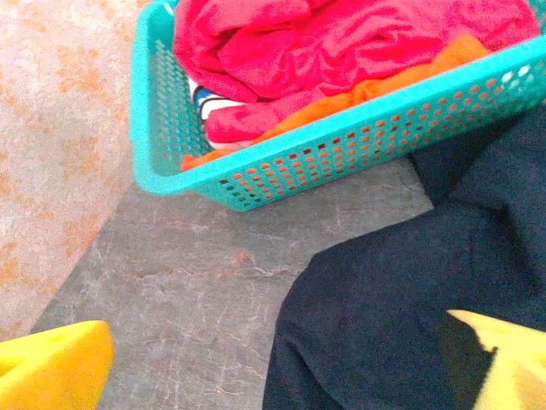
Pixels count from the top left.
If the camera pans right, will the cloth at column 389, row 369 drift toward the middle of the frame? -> yes
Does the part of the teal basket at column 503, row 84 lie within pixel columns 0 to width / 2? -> no
